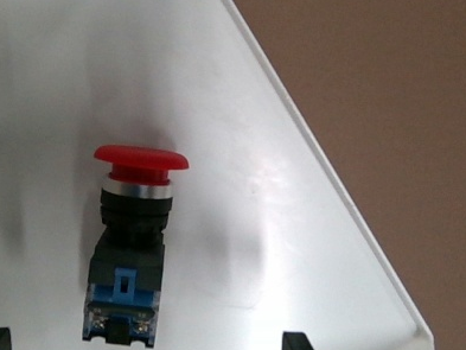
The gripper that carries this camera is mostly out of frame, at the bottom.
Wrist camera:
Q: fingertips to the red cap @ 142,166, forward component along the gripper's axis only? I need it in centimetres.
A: 2.9 centimetres.
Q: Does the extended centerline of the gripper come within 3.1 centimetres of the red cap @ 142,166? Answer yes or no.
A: No.
